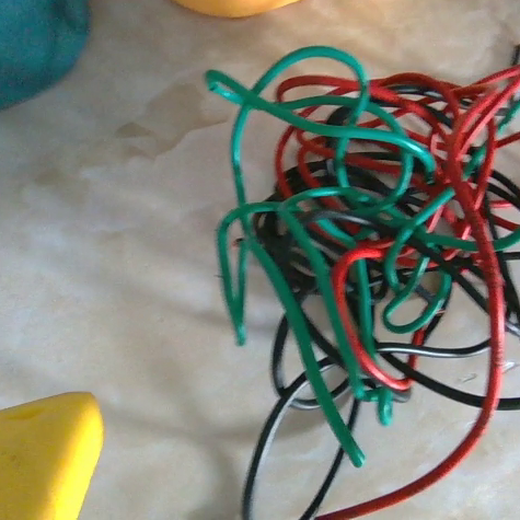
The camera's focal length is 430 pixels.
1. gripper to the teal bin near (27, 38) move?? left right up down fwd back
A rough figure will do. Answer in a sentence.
To bring the fingertips to the teal bin near (27, 38), the gripper must move 0.11m left, 0.08m up and 0.11m forward.
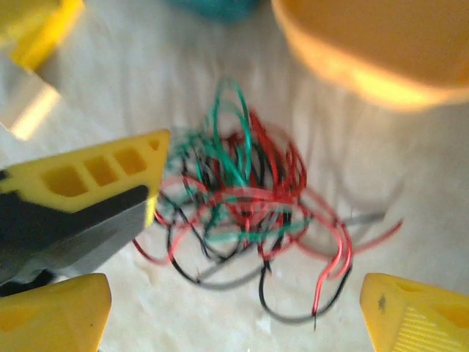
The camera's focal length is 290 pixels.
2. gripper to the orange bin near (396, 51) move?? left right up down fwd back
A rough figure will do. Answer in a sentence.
To bring the fingertips to the orange bin near (396, 51), the gripper must move 0.13m right, 0.06m up and 0.18m forward.
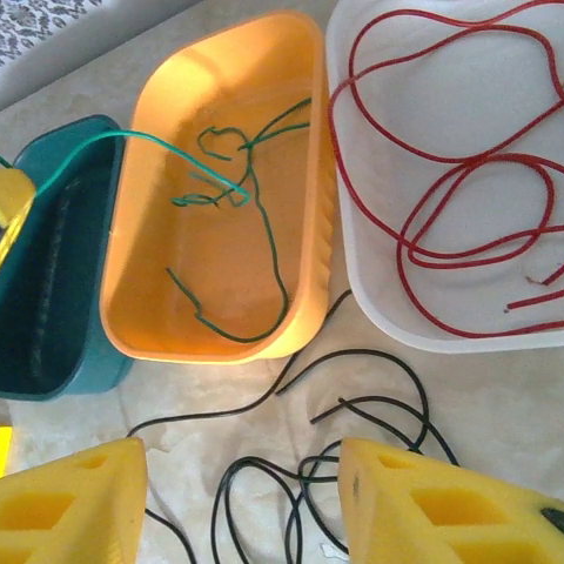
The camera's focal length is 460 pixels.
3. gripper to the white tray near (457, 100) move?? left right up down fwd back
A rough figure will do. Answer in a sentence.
To bring the fingertips to the white tray near (457, 100), the gripper must move 0.14m right, 0.05m up and 0.25m forward.
